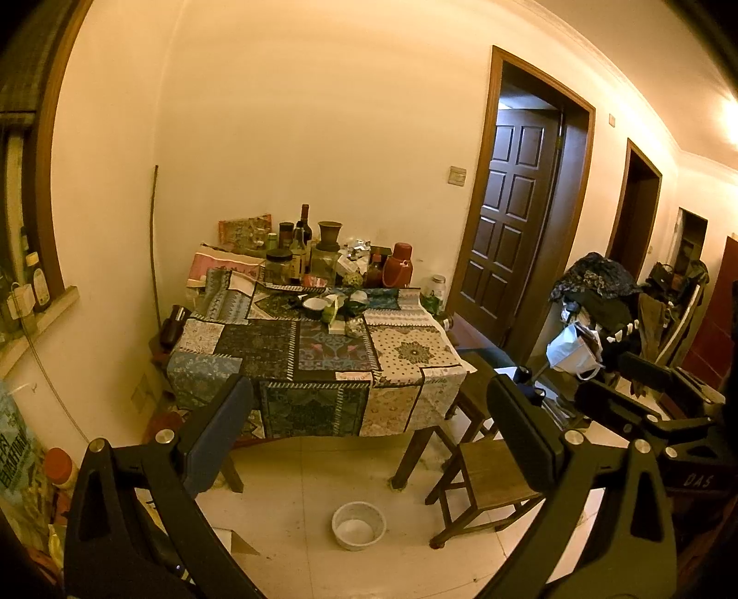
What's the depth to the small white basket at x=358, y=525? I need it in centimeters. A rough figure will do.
~79 centimeters
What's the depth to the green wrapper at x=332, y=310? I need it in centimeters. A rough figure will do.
~76 centimeters
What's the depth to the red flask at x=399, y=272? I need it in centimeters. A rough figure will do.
~96 centimeters
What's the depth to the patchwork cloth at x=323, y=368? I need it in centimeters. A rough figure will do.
~62 centimeters
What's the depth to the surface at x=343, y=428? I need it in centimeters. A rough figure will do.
~67 centimeters
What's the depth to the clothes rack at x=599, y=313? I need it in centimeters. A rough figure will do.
~125 centimeters
